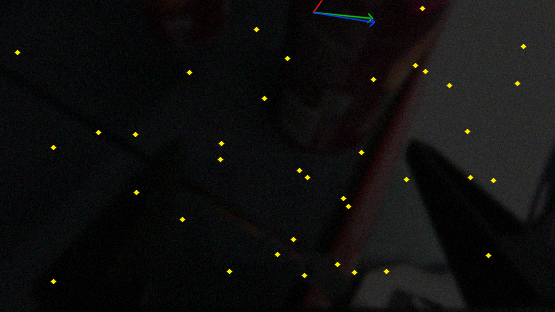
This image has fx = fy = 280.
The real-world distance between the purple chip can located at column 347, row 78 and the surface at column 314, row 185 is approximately 0.076 meters.
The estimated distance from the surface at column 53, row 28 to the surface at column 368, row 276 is 0.886 meters.
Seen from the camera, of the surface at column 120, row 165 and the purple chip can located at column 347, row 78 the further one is the surface at column 120, row 165.
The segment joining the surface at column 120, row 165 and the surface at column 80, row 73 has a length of 0.084 meters.
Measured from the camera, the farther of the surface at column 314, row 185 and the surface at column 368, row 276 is the surface at column 368, row 276.
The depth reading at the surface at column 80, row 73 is 0.203 meters.
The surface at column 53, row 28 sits 0.218 meters from the camera.
